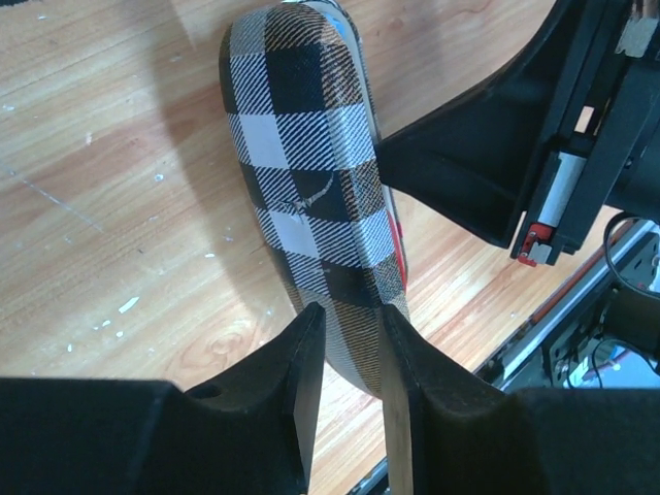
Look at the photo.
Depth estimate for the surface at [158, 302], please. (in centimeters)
19.3 cm.
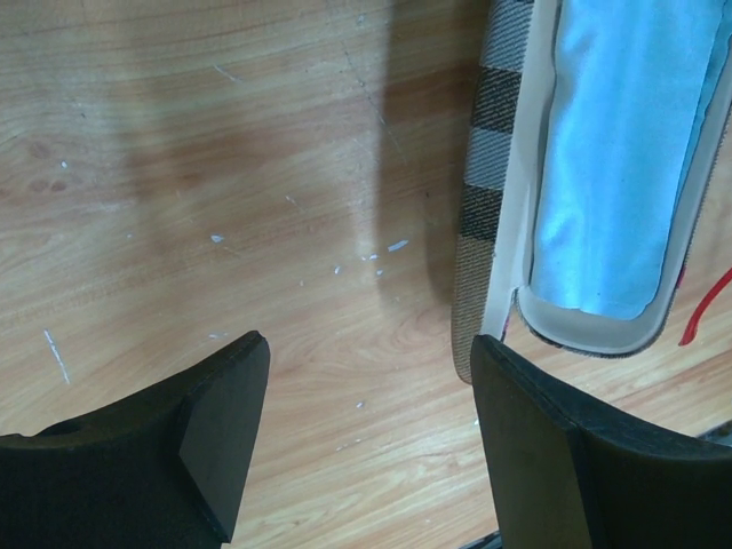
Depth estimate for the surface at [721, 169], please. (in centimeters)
24.0 cm.
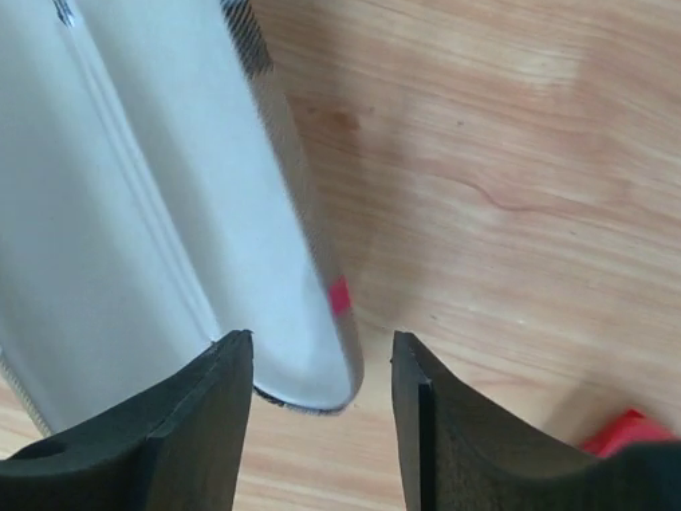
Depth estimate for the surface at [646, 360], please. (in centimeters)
21.1 cm.
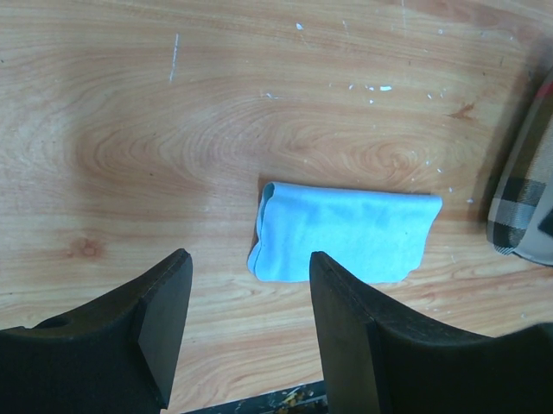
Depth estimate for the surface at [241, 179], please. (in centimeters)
21.1 cm.
